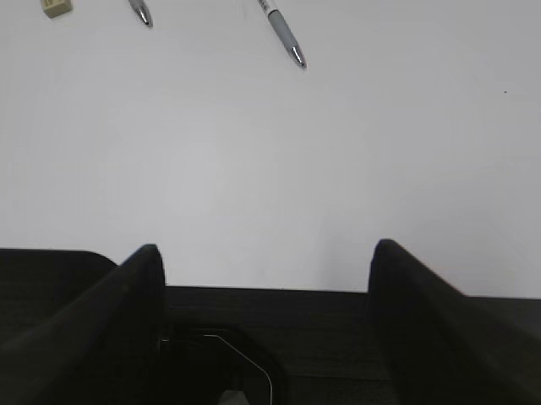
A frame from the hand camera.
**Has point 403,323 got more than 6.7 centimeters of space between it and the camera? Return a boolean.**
True

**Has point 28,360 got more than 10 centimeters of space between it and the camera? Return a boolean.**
False

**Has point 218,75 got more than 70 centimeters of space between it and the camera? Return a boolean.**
False

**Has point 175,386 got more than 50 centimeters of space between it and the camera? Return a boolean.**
True

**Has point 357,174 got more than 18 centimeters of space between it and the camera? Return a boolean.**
True

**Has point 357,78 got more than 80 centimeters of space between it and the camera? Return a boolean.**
False

